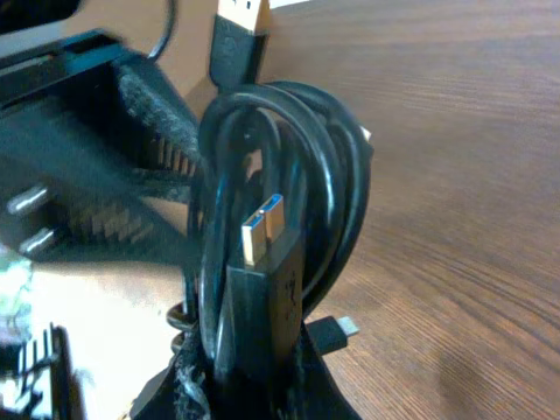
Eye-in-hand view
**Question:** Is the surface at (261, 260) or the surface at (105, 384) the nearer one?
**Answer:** surface at (261, 260)

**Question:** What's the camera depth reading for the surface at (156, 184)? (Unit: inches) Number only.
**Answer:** 6.7

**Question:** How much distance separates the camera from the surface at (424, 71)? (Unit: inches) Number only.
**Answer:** 17.2

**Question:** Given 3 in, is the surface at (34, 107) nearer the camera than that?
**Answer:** Nope

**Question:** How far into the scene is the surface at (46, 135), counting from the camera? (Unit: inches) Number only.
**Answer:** 4.3

